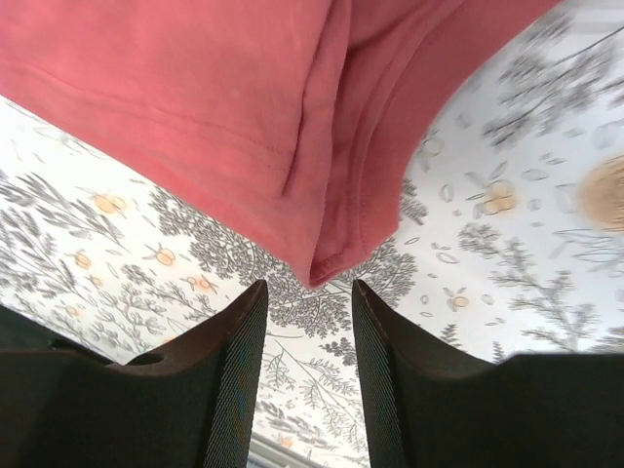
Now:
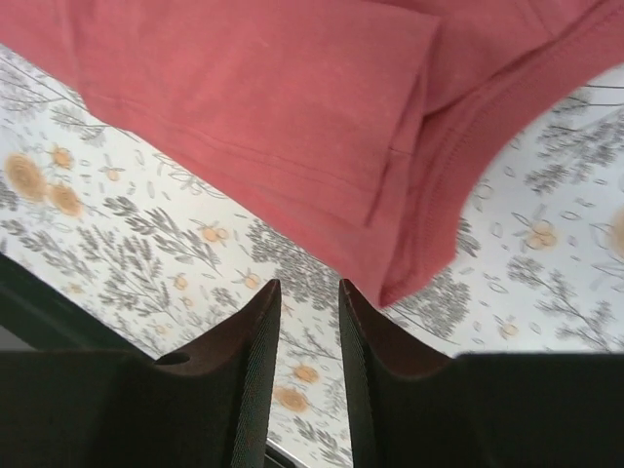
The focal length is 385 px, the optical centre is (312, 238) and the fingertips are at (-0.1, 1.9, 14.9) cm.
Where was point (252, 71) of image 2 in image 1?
out of view
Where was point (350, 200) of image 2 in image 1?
[259, 163]
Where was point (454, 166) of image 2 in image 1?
[394, 115]
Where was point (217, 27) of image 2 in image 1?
out of view
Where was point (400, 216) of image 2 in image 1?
[326, 182]
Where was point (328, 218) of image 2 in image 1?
[237, 185]
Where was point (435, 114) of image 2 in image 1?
[365, 45]
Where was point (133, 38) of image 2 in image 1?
out of view
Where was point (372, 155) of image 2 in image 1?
[282, 104]
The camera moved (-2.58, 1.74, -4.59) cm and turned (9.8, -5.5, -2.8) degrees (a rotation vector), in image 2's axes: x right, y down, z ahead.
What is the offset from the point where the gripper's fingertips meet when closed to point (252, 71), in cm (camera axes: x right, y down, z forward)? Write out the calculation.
In image 1: out of view, so can't triangulate
Depth by eye ≈ 19.4 cm
Right of the camera = (x - centre x) × depth / focal length = (252 - 312) × 19.4 / 385 = -3.0 cm
Down from the camera = (y - centre y) × depth / focal length = (71 - 238) × 19.4 / 385 = -8.4 cm
From the fingertips = (right, down, depth) - fingertips = (-3.0, -8.4, 19.4) - (-0.1, 1.9, 14.9) = (-2.9, -10.3, 4.5) cm
Would closing now pinch that exact spot? no
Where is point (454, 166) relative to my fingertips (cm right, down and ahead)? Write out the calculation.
In image 1: (394, 115)
Lens distortion: small
With the camera's turn undone = (394, 115) rotated by (-9.8, 5.5, 2.8) degrees = (434, 187)
Parallax in y = 187 - 166 = 21 px
Pixels from centre = 187 - 238 = -51 px
Depth = (focal length × move down - pixels from centre × move ahead) / parallax = (385 × 1.74 - (-51) × (-4.59)) / 21 = (669.9 - 234.09) / 21 = 435.81 / 21 = 20.8 cm
Right of the camera = (x - centre x) × depth / focal length = (454 - 312) × 20.8 / 385 = 7.7 cm
Down from the camera = (y - centre y) × depth / focal length = (166 - 238) × 20.8 / 385 = -3.9 cm
From the fingertips = (right, down, depth) - fingertips = (7.7, -3.9, 20.8) - (-0.1, 1.9, 14.9) = (7.8, -5.8, 5.9) cm
Would closing now pinch that exact spot? no
